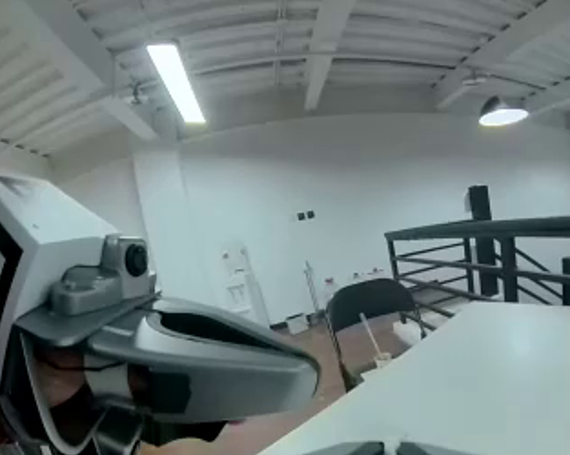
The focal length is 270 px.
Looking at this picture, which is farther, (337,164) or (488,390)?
(337,164)

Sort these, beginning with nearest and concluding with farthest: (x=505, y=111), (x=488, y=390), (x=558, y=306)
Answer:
(x=488, y=390) < (x=558, y=306) < (x=505, y=111)

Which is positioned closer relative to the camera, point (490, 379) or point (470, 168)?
point (490, 379)

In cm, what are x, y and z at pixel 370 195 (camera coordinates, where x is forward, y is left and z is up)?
(339.9, -103.4, 42.8)

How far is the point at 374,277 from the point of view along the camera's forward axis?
3.29 meters

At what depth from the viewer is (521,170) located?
333.9 cm

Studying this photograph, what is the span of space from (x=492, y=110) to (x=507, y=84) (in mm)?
1758

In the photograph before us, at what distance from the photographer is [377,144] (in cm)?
343.9

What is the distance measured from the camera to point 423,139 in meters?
3.43

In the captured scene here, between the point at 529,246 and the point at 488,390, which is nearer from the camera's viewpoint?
the point at 488,390

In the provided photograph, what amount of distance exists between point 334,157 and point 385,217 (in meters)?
0.98

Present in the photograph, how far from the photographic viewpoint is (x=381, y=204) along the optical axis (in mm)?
3382

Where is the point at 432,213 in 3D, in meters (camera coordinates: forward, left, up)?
(3.347, -1.907, 0.262)

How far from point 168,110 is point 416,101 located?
10.035 ft

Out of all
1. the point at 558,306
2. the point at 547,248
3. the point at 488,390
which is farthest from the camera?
the point at 547,248

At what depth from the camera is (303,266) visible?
334.8 cm

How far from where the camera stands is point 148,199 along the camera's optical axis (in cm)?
328.3

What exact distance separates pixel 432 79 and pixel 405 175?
1413 millimetres

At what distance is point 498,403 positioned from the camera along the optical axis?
246 millimetres

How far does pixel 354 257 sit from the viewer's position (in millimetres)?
3347

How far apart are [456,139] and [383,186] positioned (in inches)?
52.90

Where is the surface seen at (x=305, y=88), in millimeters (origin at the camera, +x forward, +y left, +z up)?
(3509, -163, 1741)

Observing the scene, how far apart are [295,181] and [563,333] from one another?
3.22 m
